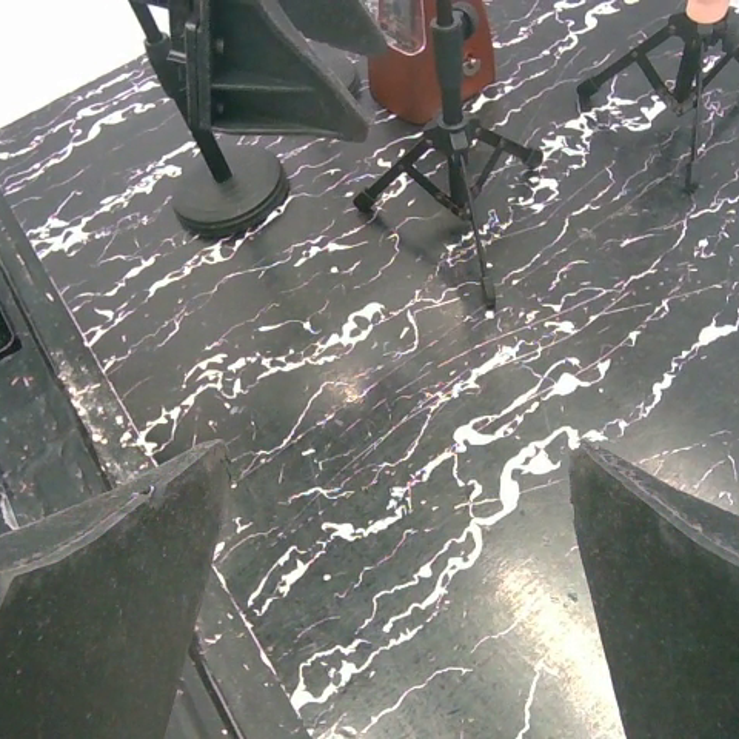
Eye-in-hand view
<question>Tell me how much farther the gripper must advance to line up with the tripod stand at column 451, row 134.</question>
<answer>The fingertips would draw even with the tripod stand at column 451, row 134 after a forward move of 32 cm.</answer>
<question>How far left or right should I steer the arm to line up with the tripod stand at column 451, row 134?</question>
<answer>The left/right gap between the gripper fingers and the tripod stand at column 451, row 134 measures 4 cm right.</answer>
